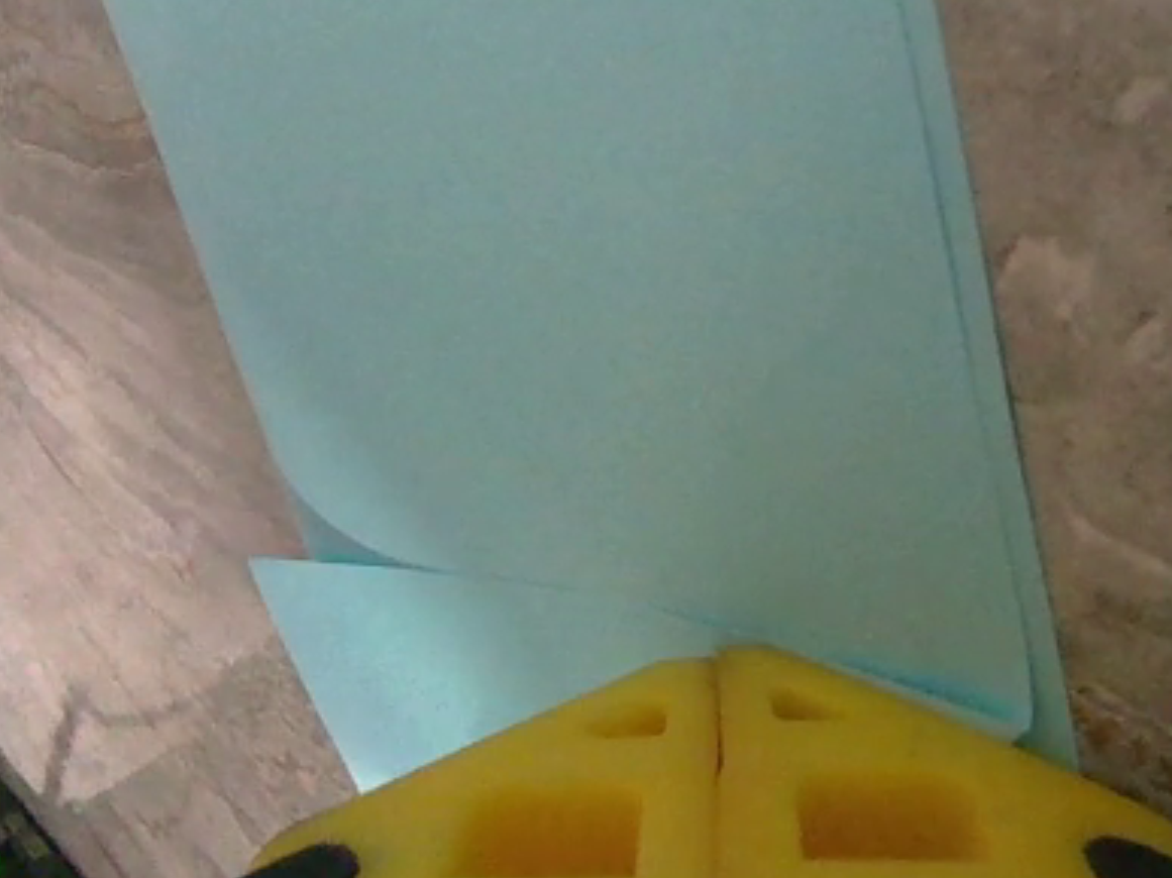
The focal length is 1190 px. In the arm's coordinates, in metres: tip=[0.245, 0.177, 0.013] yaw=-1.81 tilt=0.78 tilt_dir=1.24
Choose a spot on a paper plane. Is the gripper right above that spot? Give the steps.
Paper plane: pixel (537, 83)
Spot straight below the gripper: (738, 698)
Offset right in the picture ≈ -0.017 m
Offset up in the picture ≈ 0.047 m
Picture right, in the arm's axes = (cos(yaw), sin(yaw)) = (cos(-1.81), sin(-1.81)) = (-0.237, -0.972)
Picture up, in the arm's axes = (-sin(yaw), cos(yaw)) = (0.972, -0.237)
Move = offset right × picture right + offset up × picture up = -0.017 × (-0.237, -0.972) + 0.047 × (0.972, -0.237) = (0.050, 0.005) m
Goal = tip + move = (0.245, 0.177) + (0.050, 0.005) = (0.295, 0.182) m
Distance to move = √(0.050² + 0.005²) = 0.050 m
Lined up (within 0.02 m)? 0.050 ≥ 0.02, so no
